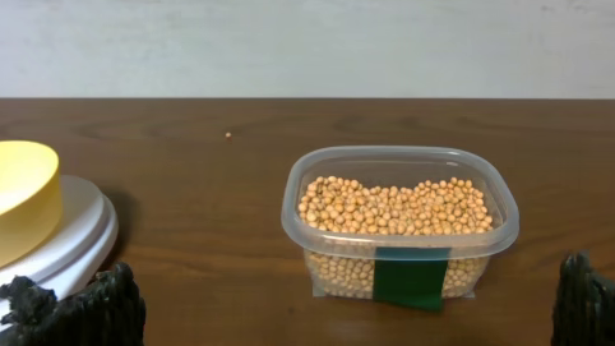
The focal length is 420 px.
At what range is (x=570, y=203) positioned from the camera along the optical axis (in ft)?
1.271

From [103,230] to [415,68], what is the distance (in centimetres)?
45.2

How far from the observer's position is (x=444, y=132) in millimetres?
520

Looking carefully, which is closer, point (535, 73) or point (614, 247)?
point (614, 247)

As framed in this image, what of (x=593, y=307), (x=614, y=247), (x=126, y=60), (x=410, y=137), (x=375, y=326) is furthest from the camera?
(x=126, y=60)

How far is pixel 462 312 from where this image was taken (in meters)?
0.288

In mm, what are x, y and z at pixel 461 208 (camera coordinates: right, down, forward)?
(110, 26, 290)

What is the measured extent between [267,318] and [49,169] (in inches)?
7.86

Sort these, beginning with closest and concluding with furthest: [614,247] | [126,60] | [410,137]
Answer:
[614,247]
[410,137]
[126,60]

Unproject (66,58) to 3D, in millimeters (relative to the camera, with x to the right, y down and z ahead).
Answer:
(-341, -164, 609)

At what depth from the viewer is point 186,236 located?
1.217ft

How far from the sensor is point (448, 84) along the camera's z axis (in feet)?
1.982

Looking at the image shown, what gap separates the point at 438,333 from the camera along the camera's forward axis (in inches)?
10.78

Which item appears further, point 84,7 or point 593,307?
point 84,7

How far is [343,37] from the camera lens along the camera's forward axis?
574 millimetres

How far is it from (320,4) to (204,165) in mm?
268

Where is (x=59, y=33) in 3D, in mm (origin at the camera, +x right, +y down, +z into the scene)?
(-342, -193, 591)

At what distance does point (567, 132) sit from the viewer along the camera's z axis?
51.2 cm

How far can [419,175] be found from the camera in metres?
0.335

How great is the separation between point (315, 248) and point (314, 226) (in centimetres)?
1.9

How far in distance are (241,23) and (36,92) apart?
331 millimetres

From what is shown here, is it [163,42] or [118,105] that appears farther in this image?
[118,105]

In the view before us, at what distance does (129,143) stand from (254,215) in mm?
230
